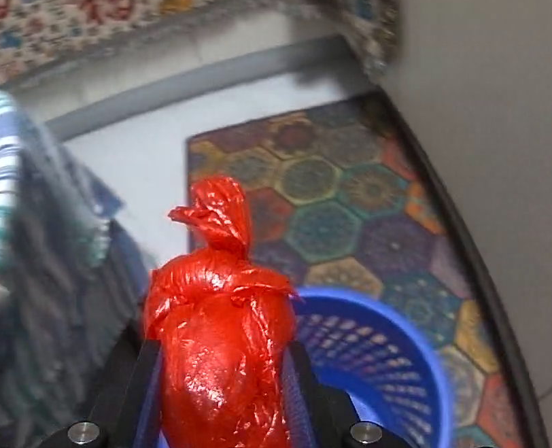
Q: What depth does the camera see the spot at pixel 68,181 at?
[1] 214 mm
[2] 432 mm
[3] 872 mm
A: [2] 432 mm
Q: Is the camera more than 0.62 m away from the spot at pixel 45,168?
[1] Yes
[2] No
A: [2] No
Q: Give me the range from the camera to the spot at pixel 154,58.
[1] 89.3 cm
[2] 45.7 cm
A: [1] 89.3 cm
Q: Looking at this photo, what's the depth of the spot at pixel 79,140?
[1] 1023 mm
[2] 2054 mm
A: [1] 1023 mm
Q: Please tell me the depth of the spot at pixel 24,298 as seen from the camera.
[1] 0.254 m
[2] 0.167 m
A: [1] 0.254 m
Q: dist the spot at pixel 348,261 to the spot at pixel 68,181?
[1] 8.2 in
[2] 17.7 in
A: [2] 17.7 in
